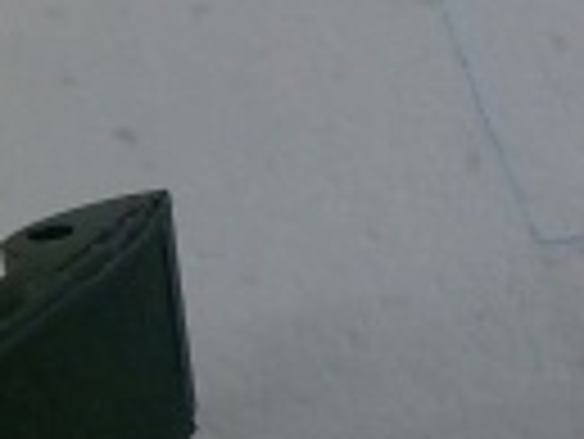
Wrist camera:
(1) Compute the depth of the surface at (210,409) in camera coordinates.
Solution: Estimated at 153 mm.
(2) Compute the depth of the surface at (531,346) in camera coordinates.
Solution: Estimated at 153 mm.
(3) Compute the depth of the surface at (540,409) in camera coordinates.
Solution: Estimated at 147 mm.
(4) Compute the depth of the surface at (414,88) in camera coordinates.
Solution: Estimated at 182 mm.
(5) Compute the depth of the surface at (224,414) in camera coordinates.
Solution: Estimated at 152 mm.
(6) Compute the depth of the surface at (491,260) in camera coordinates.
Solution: Estimated at 162 mm.
